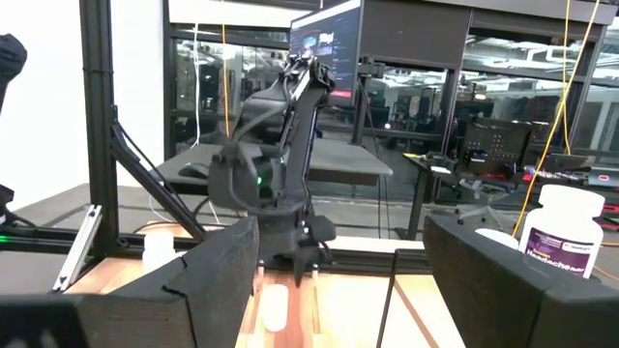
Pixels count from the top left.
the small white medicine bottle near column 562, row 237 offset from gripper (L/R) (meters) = right 0.23
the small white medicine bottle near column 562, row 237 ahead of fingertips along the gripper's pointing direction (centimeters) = 17
